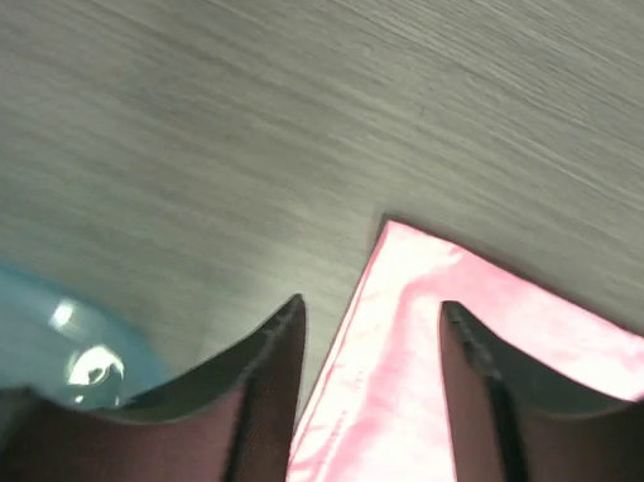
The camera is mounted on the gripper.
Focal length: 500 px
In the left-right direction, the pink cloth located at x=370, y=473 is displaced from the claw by 0.8cm to the left.
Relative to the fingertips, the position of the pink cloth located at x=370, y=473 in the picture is lower.
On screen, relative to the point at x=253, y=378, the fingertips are higher.
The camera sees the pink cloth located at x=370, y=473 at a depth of 33.1cm.
